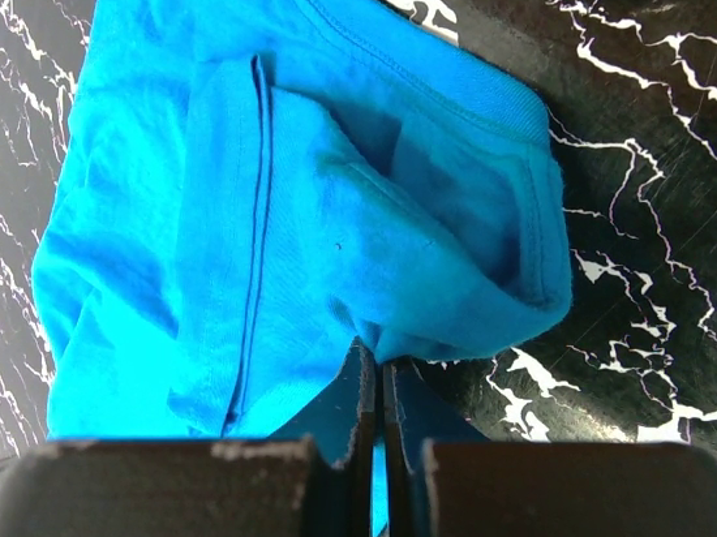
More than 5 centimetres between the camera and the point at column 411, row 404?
yes
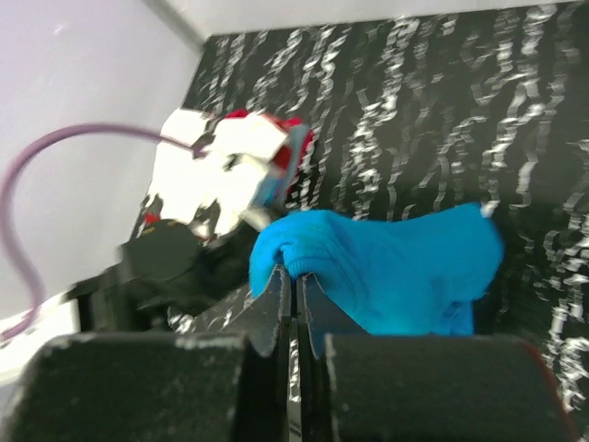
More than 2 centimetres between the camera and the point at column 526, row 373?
yes
